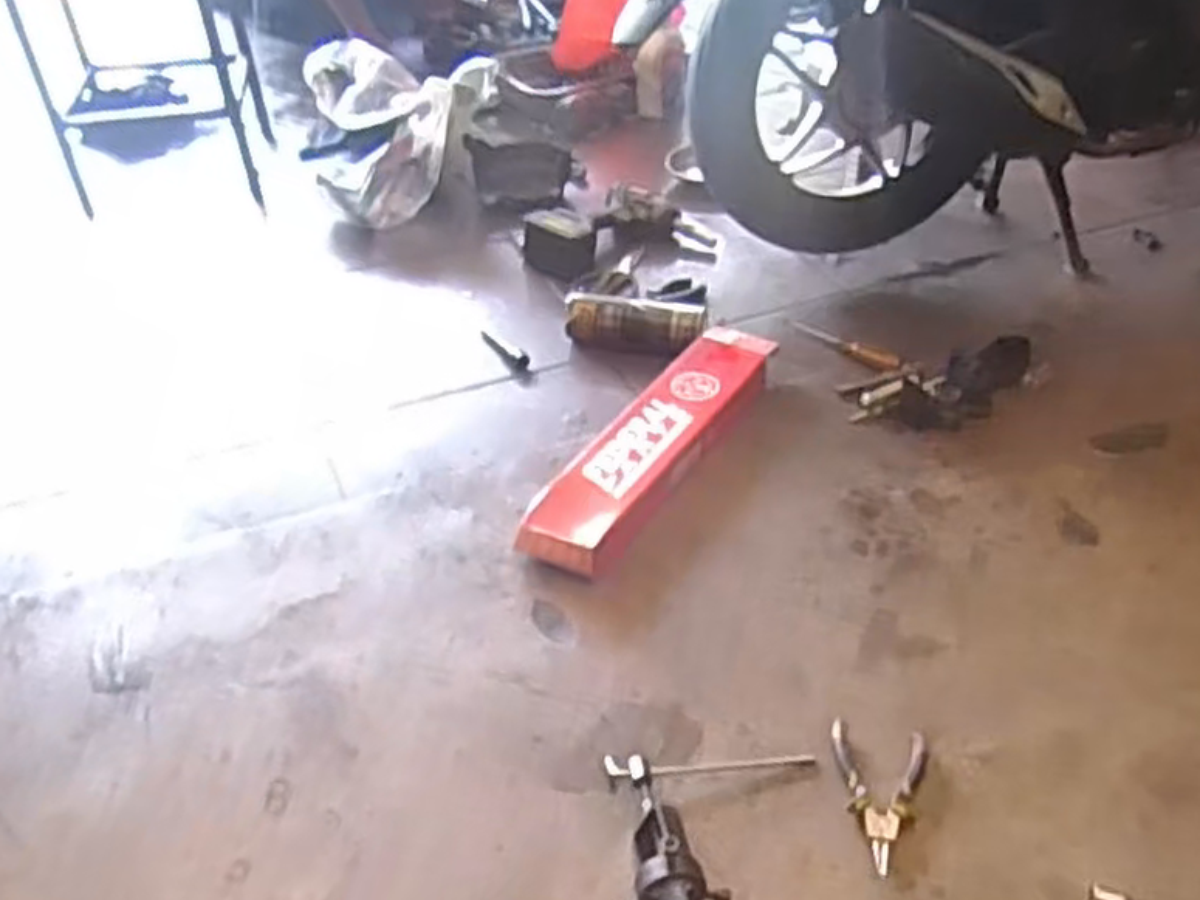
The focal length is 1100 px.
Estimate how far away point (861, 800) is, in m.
0.944
